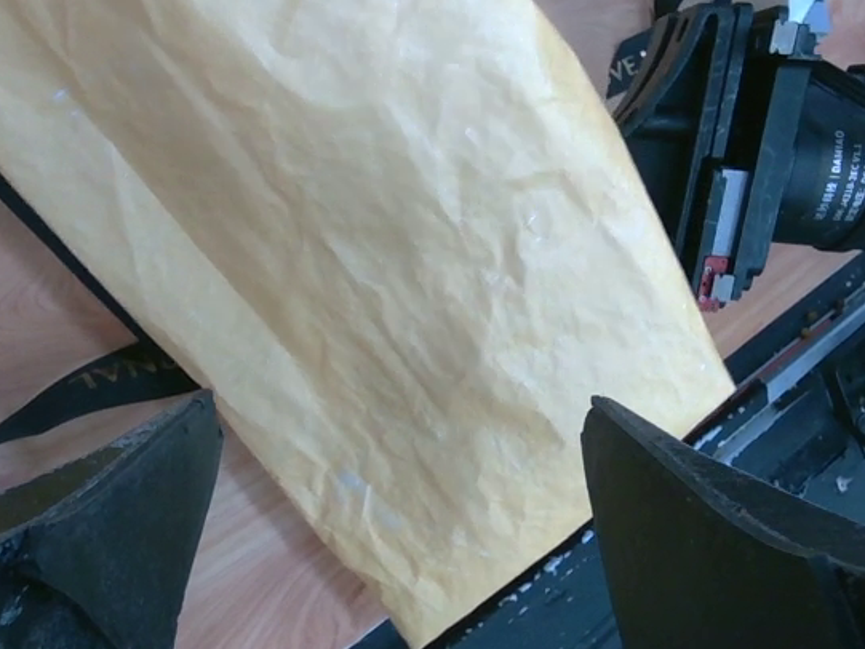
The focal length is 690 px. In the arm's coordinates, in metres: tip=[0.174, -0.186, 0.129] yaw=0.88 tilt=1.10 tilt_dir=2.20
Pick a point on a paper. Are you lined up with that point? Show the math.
Paper: pixel (288, 115)
Where the gripper would land if lowered straight down: (293, 413)
Gap right in the image ≈ -0.019 m
Gap up in the image ≈ 0.075 m
Image right, in the arm's axes = (cos(yaw), sin(yaw)) = (cos(0.88), sin(0.88)) = (0.637, 0.771)
Image up, in the arm's axes = (-sin(yaw), cos(yaw)) = (-0.771, 0.637)
Move = gap right * image right + gap up * image up = -0.019 * (0.637, 0.771) + 0.075 * (-0.771, 0.637) = (-0.070, 0.033) m
New position = tip + move = (0.174, -0.186) + (-0.070, 0.033) = (0.104, -0.153) m
Length of the move = sqrt((-0.070)^2 + 0.033^2) = 0.077 m
Lined up (within 0.02 m)? 0.077 >= 0.02, so no
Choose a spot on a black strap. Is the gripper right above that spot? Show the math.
Black strap: pixel (133, 374)
Where the gripper would land if lowered straight down: (293, 413)
Gap right in the image ≈ -0.044 m
Gap up in the image ≈ 0.013 m
Image right, in the arm's axes = (cos(yaw), sin(yaw)) = (cos(0.88), sin(0.88)) = (0.637, 0.771)
Image up, in the arm's axes = (-sin(yaw), cos(yaw)) = (-0.771, 0.637)
Move = gap right * image right + gap up * image up = -0.044 * (0.637, 0.771) + 0.013 * (-0.771, 0.637) = (-0.038, -0.026) m
New position = tip + move = (0.174, -0.186) + (-0.038, -0.026) = (0.136, -0.212) m
Length of the move = sqrt((-0.038)^2 + (-0.026)^2) = 0.046 m
Lined up (within 0.02 m)? 0.046 >= 0.02, so no
